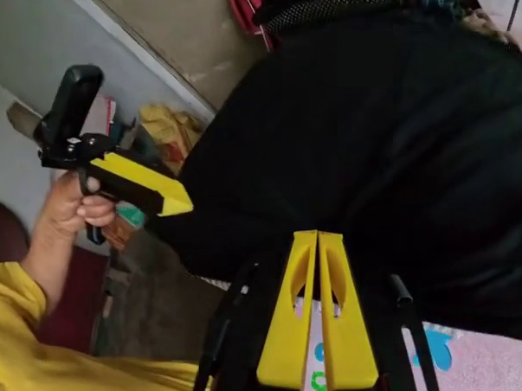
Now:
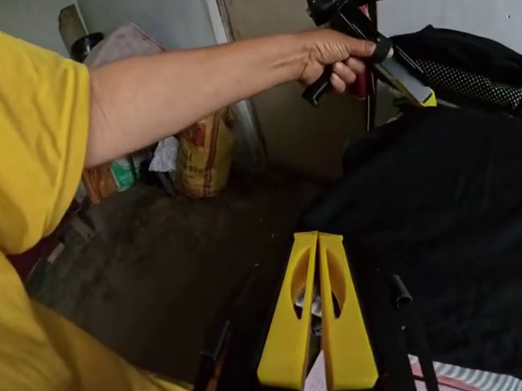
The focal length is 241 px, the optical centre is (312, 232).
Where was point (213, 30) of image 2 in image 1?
[140, 60]
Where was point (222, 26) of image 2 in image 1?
[147, 52]
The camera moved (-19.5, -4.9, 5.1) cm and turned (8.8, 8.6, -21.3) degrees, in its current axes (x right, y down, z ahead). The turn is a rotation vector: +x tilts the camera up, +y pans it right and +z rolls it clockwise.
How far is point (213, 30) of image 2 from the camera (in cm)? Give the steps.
In image 1: (140, 60)
Lens distortion: too large to triangulate
Depth by eye: about 95.3 cm
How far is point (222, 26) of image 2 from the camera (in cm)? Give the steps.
In image 1: (147, 52)
Lens distortion: too large to triangulate
Depth by eye: about 95.5 cm
